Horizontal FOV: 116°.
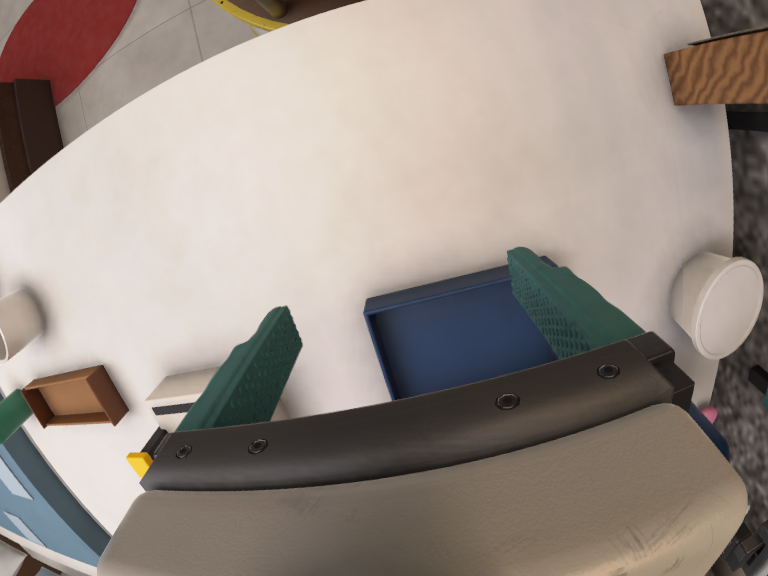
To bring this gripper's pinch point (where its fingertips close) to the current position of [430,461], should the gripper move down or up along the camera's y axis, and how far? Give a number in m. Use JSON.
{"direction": "down", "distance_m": 0.022}

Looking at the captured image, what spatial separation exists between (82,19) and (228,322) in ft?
4.52

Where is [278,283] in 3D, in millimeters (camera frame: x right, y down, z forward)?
(-92, -4, 324)

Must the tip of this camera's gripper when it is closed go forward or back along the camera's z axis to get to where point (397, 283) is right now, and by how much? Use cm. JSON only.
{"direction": "forward", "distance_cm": 13.4}

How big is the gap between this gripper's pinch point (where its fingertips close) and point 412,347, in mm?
159

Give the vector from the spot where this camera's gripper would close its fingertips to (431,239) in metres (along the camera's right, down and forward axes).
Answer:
(0.031, -0.045, 0.119)

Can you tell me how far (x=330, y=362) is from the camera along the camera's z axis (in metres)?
0.35

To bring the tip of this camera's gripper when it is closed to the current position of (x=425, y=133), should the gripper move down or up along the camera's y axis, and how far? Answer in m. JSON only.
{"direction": "up", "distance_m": 0.125}

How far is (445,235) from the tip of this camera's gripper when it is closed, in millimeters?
134

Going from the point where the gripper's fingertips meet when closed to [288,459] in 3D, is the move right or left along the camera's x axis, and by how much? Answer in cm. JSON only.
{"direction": "left", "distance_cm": 2.6}

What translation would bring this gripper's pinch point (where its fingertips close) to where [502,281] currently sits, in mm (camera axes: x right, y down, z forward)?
(83, -11, 98)

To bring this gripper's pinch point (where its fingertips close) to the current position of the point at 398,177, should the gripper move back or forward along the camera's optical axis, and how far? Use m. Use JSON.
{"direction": "forward", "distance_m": 0.103}

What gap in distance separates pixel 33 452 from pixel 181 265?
39.86 inches

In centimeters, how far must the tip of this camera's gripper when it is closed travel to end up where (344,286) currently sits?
14.3

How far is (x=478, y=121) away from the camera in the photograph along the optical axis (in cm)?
26.9

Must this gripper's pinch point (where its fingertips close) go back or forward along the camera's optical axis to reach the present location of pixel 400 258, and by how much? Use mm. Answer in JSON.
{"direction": "forward", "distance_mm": 126}

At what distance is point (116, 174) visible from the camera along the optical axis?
0.952ft

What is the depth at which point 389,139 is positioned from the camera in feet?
0.91

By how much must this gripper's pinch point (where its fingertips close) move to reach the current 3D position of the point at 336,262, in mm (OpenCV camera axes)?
(-48, -27, 129)

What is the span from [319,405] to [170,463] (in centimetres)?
31.0
